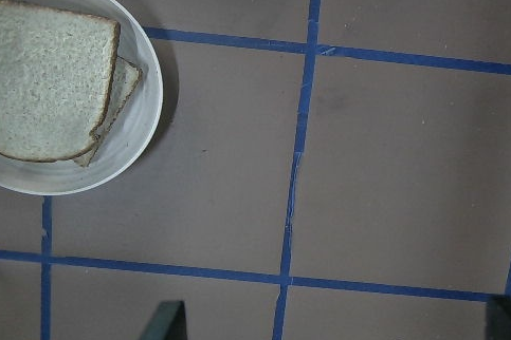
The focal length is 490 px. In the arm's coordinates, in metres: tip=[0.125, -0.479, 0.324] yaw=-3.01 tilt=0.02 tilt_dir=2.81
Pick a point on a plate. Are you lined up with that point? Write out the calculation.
Plate: pixel (57, 178)
Where the gripper would land: (303, 150)
Offset right in the image ≈ -0.237 m
Offset up in the image ≈ -0.018 m
Image right, in the arm's axes = (cos(yaw), sin(yaw)) = (cos(-3.01), sin(-3.01)) = (-0.991, -0.131)
Image up, in the arm's axes = (-sin(yaw), cos(yaw)) = (0.131, -0.991)
Move = offset right · image right + offset up · image up = -0.237 · (-0.991, -0.131) + (-0.018) · (0.131, -0.991) = (0.233, 0.049) m
Target = tip + move = (0.125, -0.479) + (0.233, 0.049) = (0.358, -0.430) m
Distance to move = √(0.233² + 0.049²) = 0.238 m
Lined up (within 0.02 m)? 0.238 ≥ 0.02, so no
